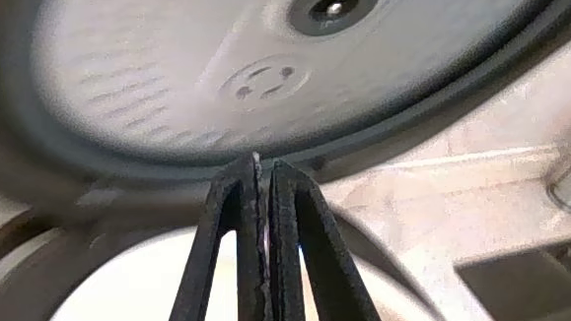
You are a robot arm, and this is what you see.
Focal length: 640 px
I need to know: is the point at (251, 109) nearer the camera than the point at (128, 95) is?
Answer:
no
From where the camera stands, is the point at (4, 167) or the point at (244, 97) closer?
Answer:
the point at (4, 167)
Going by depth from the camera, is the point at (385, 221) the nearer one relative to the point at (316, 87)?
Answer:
no
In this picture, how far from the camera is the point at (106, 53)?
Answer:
23.4 cm
